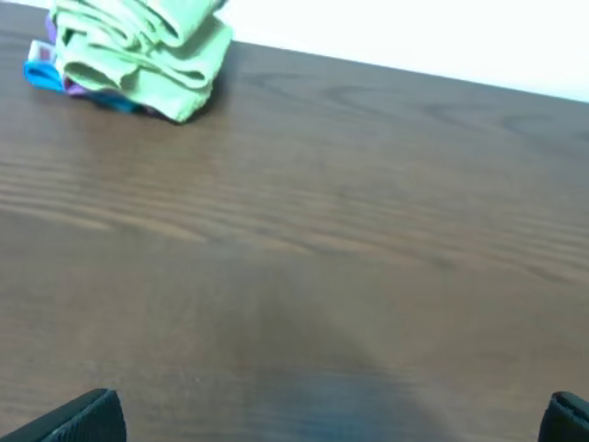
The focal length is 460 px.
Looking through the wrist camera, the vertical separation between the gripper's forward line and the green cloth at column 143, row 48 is 60 millimetres up.
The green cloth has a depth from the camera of 359 millimetres.
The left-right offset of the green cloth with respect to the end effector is 147 millimetres left.
